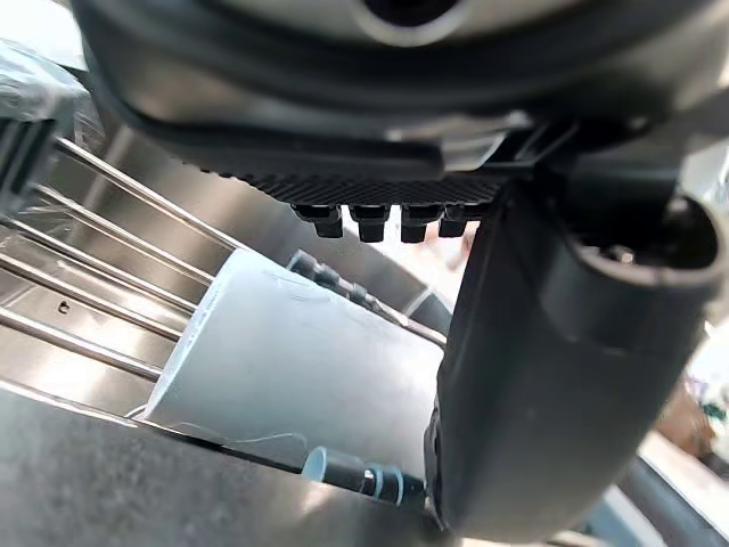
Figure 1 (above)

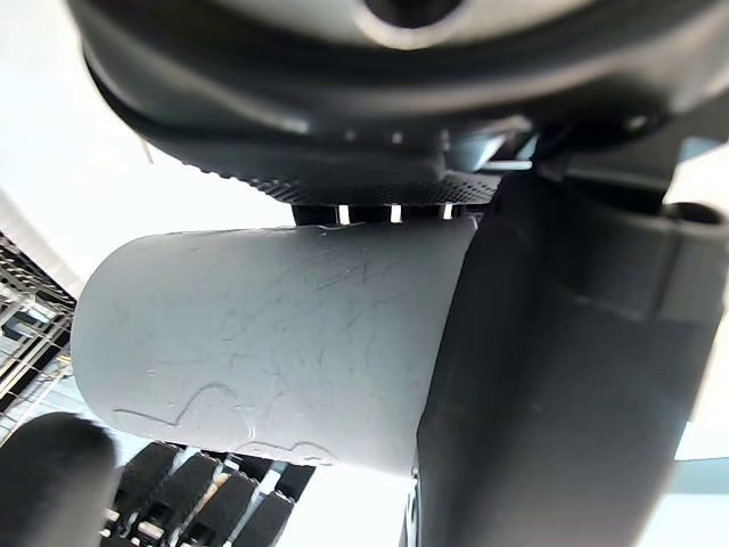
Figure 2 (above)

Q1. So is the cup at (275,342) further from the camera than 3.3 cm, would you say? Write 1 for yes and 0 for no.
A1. 1

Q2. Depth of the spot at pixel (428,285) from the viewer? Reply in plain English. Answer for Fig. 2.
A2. It's about 7.1 cm away.

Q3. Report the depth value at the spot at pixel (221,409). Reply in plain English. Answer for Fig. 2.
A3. 8.4 cm or so.

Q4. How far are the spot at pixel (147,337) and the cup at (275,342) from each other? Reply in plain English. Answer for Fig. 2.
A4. ~3.9 cm

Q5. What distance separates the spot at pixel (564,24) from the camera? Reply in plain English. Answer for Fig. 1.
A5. 3.7 cm from the camera.

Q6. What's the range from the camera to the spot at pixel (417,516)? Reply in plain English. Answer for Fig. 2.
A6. I'd say 6.4 cm.

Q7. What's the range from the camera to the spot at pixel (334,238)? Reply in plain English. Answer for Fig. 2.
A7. It's 8.3 cm away.

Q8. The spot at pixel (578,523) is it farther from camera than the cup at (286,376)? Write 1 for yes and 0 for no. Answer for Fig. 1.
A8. 0

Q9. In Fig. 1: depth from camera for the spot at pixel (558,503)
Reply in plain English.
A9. Looks like 6.2 cm.

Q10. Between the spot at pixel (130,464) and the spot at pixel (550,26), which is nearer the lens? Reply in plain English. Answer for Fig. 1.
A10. That would be the spot at pixel (550,26).

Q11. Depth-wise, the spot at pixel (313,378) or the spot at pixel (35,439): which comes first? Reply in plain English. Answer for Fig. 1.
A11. Going with the spot at pixel (35,439).

